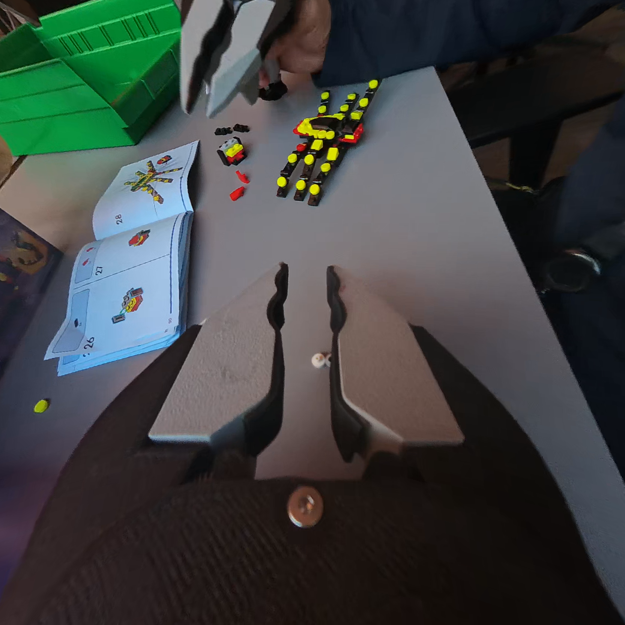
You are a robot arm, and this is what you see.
[request] Ranking the surface at (483, 307) and the surface at (170, 36) by distance from the camera, which comes out farther?
[reply] The surface at (170, 36)
[request] Between the surface at (350, 436) and the surface at (312, 188), which is at greater depth?
[reply] The surface at (312, 188)
[request] In terms of depth, which comes first from the camera: the surface at (59, 493) or the surface at (311, 361)?
[reply] The surface at (59, 493)
[request] how far away is the surface at (616, 421) from the camera in this shot
[reply] 7.2 inches
[request] Estimate the distance that separates the surface at (616, 421) and the surface at (483, 307).
[reply] 4.1 inches
